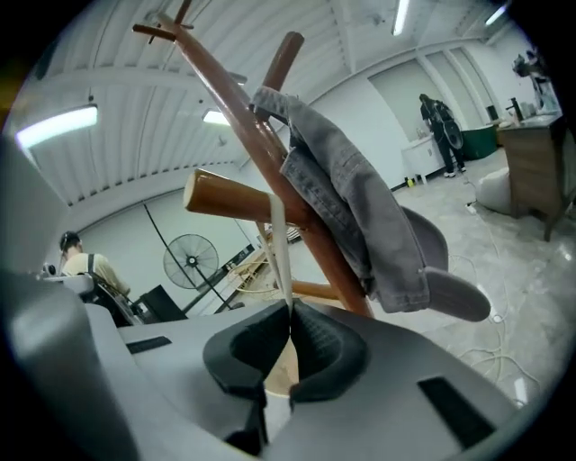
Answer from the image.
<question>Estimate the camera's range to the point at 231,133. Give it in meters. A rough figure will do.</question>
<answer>2.93 m</answer>
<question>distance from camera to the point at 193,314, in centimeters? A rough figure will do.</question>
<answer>209 cm</answer>
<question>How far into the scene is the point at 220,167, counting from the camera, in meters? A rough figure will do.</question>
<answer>3.94 m</answer>
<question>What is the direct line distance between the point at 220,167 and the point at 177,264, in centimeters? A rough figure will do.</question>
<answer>341 cm</answer>
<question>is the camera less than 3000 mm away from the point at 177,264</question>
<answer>Yes</answer>
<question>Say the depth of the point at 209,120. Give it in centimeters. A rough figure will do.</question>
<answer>160 cm</answer>
